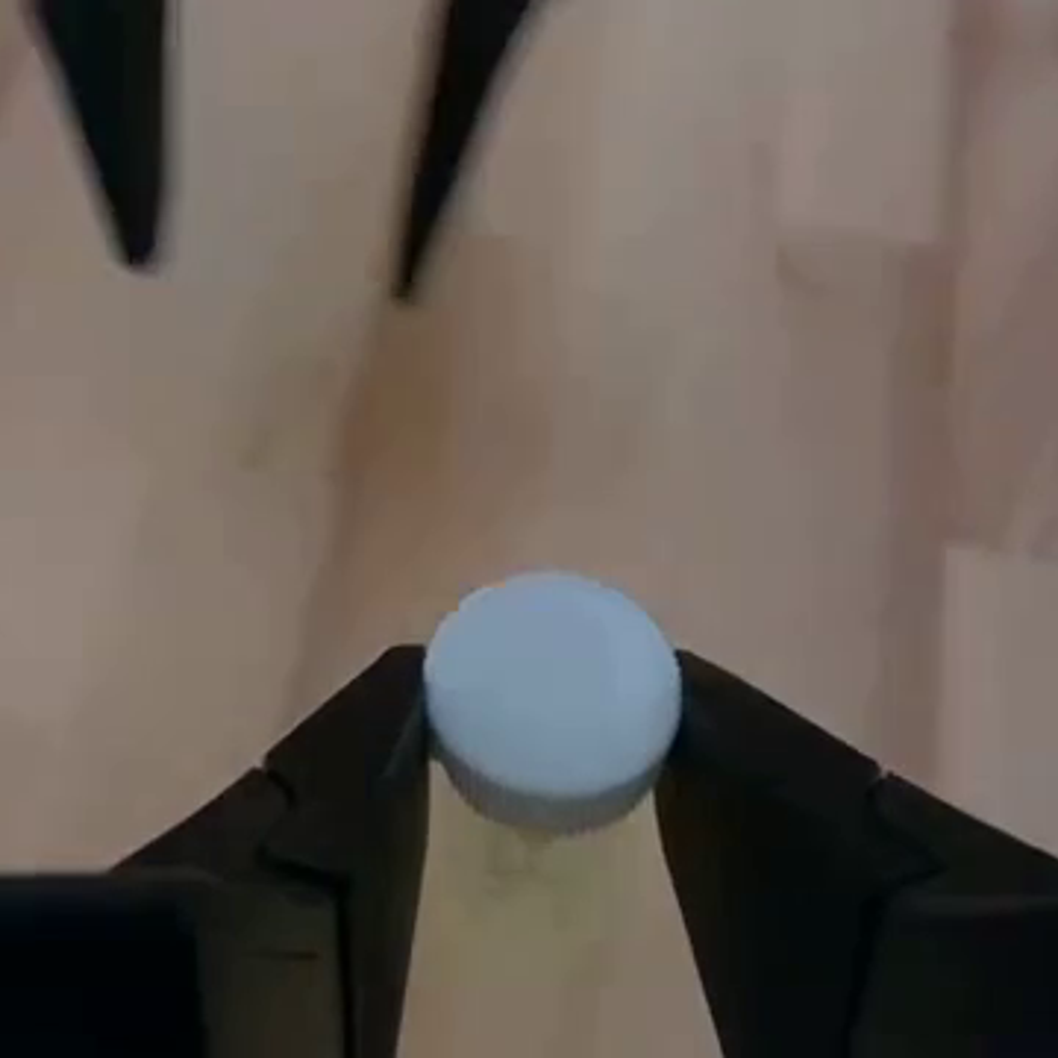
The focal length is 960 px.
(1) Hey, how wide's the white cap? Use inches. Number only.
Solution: 1.0
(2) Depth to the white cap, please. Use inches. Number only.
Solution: 3.7
